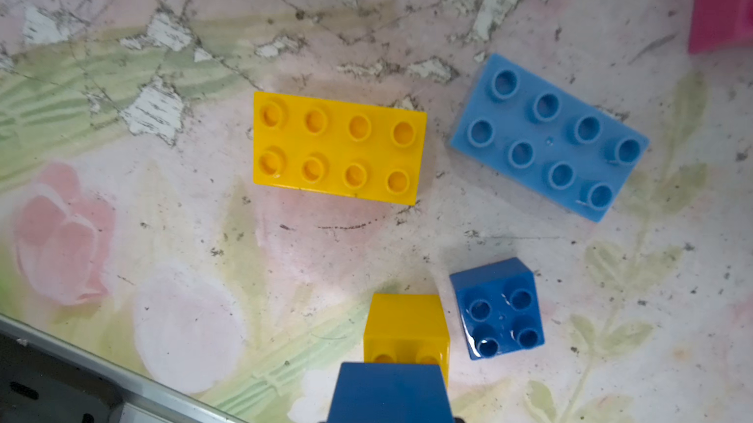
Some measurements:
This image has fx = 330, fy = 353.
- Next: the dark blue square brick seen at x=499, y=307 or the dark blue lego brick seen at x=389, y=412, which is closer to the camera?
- The dark blue lego brick is closer.
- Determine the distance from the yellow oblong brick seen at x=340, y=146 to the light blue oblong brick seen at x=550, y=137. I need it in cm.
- 7.6 cm
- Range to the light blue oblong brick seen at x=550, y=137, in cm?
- The camera is 11.8 cm from the light blue oblong brick seen at x=550, y=137.
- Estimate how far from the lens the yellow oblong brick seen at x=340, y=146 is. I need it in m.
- Close to 0.123 m.
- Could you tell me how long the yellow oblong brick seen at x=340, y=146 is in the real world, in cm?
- Around 6.3 cm, longest side.
